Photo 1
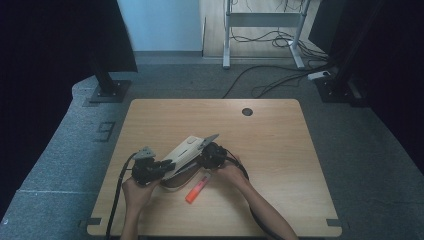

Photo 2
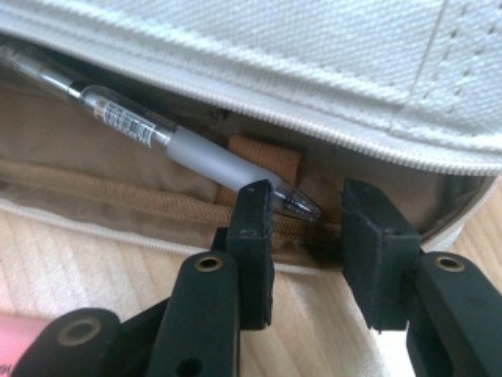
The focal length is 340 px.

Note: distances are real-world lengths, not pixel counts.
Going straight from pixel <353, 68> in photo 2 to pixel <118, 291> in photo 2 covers 105mm.
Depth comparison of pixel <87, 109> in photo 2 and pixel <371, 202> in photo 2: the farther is pixel <87, 109> in photo 2.
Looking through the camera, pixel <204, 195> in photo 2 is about 124mm away.
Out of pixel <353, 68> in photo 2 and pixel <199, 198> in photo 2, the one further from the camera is pixel <199, 198> in photo 2.
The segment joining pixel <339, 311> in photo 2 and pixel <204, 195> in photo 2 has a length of 61mm.
